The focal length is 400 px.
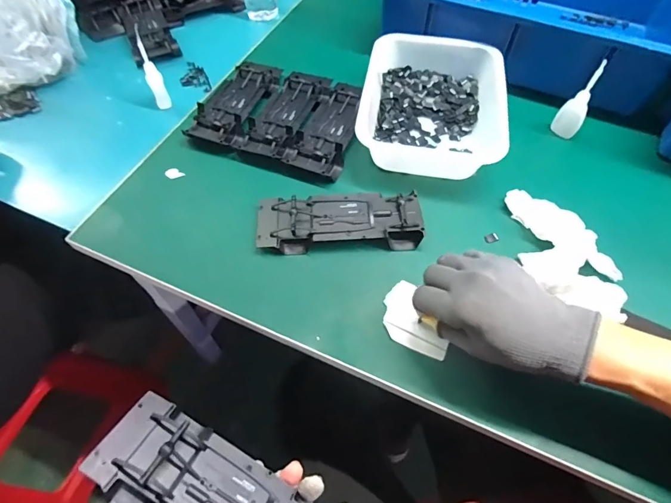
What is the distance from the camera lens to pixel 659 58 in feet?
1.66

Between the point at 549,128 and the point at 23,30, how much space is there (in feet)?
2.60

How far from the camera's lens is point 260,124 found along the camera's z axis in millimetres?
554

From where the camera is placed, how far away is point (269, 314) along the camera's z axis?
429 millimetres

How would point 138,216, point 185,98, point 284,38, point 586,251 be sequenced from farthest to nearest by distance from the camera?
point 284,38 → point 185,98 → point 138,216 → point 586,251

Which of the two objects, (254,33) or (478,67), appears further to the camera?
(254,33)

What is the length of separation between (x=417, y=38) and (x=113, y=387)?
2.844 feet

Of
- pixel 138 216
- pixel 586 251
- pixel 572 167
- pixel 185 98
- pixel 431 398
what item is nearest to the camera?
pixel 431 398

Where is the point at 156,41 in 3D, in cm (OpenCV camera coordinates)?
(-29.8, -35.0, 66.2)

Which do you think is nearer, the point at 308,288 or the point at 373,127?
the point at 308,288

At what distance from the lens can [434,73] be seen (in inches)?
24.35

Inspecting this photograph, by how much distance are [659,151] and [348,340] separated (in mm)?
509

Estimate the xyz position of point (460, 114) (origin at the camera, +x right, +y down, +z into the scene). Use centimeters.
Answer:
(18.4, -20.2, 58.5)

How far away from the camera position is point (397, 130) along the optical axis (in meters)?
0.57

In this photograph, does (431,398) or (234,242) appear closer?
(431,398)

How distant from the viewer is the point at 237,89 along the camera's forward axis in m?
0.60

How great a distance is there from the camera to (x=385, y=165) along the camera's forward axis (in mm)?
529

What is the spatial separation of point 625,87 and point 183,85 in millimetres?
656

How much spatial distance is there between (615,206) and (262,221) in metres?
0.46

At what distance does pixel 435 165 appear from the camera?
0.53 meters

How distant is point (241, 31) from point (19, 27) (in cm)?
34.1

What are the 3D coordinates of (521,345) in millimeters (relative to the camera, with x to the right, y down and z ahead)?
(150, 76, 321)

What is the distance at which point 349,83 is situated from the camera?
61.1 cm
